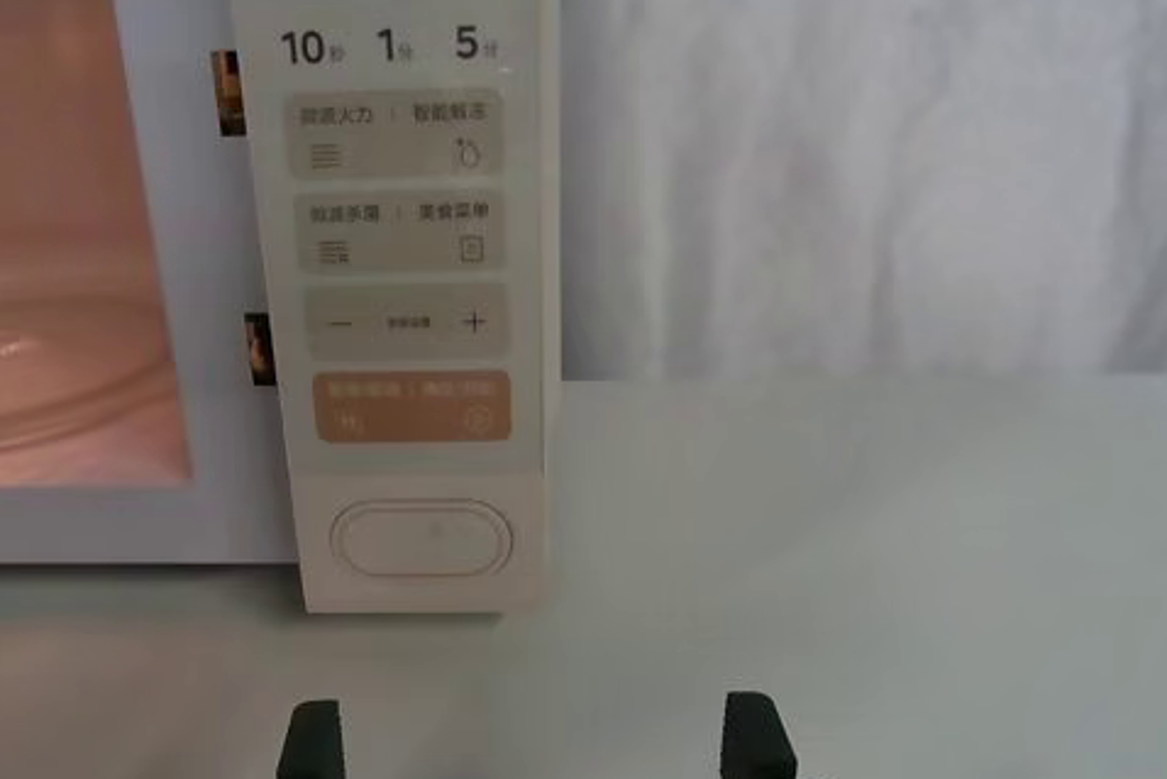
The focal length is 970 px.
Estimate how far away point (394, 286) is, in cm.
27.1
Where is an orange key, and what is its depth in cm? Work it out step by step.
Position in the image: (416, 409)
Edge pixels: (316, 409), (511, 405)
Apparent span = sqrt((511 - 316)^2 + (409 - 405)^2) = 195 px
Real span: about 5.8 cm
Depth = focal length * real span / apparent span = 970 * 5.8 / 195 = 28.9 cm
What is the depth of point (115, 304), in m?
0.508
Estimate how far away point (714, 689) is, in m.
0.301
